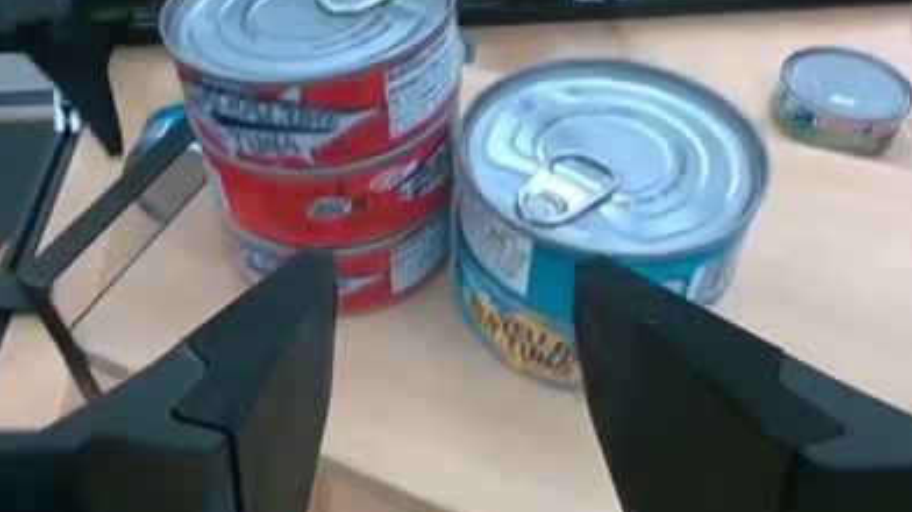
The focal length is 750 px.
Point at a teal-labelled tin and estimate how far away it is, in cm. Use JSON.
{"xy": [613, 157], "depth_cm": 21.1}
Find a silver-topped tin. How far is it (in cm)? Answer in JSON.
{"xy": [308, 22], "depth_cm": 20.7}
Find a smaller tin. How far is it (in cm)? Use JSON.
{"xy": [845, 98], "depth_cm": 50.5}
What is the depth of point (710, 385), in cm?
7.0
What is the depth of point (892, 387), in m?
0.221
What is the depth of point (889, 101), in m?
0.503
